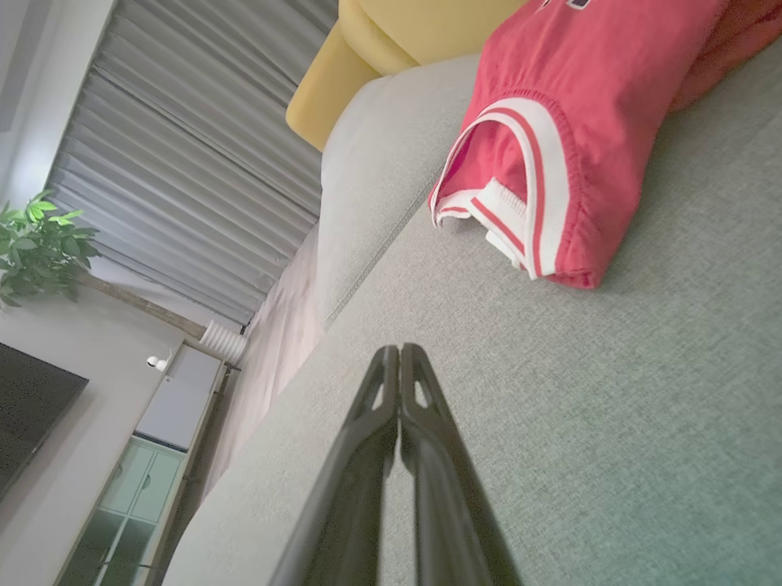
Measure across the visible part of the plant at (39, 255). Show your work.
Physical size ≈ 71.8 cm
Endpoints: (32, 197), (44, 296)
Size in pixels = √((44 - 32)² + (296 - 197)²) = 100 px
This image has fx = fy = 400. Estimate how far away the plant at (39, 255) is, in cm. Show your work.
Depth = focal length · physical size / size in pixels = 400 · 71.8 / 100 = 287.2 cm
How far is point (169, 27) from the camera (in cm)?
297.6
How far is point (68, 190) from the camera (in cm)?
339.3
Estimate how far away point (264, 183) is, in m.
3.635
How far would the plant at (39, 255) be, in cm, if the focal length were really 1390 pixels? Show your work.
Depth = focal length · physical size / size in pixels = 1390 · 71.8 / 100 = 998.0 cm
